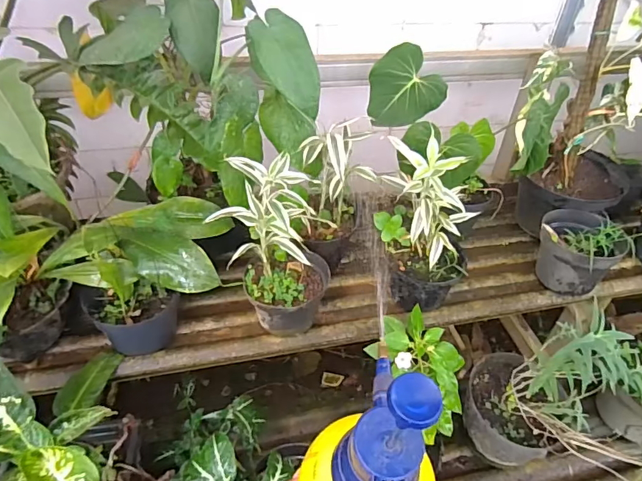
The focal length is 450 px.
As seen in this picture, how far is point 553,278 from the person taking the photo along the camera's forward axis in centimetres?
105.0

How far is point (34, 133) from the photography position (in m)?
0.566

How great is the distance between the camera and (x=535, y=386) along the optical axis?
34.45 inches

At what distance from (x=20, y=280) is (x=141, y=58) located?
0.452m

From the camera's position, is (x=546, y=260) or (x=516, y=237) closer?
(x=546, y=260)

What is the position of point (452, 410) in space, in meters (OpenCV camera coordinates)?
(0.247, 0.319, 0.838)

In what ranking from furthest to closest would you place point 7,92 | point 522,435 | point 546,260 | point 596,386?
point 546,260, point 522,435, point 596,386, point 7,92

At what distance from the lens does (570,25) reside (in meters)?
1.646

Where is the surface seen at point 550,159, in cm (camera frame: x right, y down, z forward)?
(62.5, -22.2, 120.3)

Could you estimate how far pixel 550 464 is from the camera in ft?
3.619

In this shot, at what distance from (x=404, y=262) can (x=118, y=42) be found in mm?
714

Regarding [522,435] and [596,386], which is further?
[522,435]

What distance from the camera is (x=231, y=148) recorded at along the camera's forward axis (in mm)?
785

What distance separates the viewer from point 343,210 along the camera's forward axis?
1.094 metres

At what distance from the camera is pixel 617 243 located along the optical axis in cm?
103.8

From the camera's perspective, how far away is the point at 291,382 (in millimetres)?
1828

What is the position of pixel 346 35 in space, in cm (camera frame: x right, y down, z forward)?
(8.7, -68.8, 151.2)

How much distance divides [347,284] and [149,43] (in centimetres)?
64.9

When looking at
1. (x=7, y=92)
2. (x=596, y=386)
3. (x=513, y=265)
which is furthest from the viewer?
(x=513, y=265)

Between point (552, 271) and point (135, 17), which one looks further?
point (552, 271)

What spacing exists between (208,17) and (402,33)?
851 mm

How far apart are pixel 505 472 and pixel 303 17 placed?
1422 millimetres

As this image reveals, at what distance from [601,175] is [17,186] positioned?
144.8 cm
